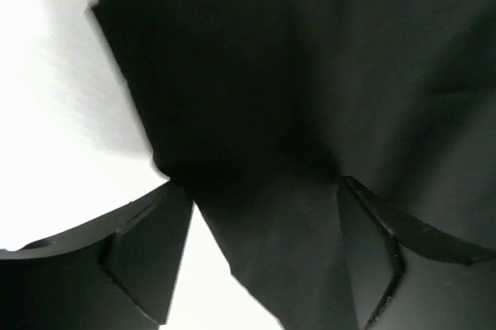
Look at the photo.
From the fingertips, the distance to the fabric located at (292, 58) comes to 5.3 centimeters.
